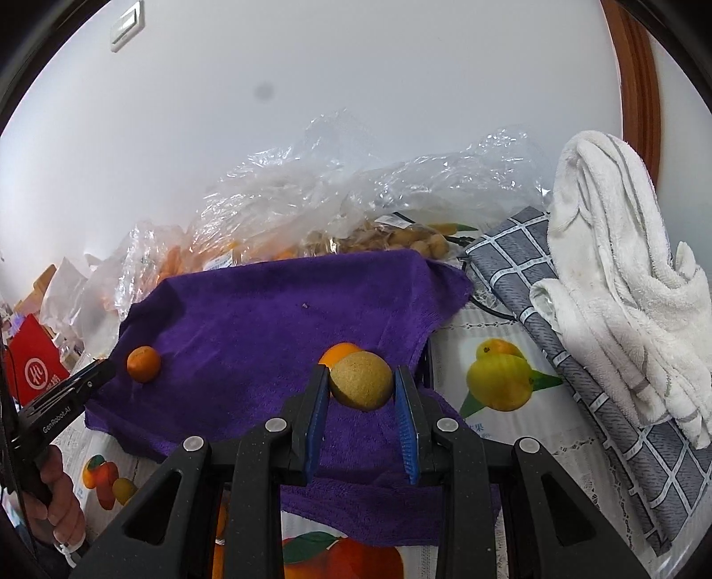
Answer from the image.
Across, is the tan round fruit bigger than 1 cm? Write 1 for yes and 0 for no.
1
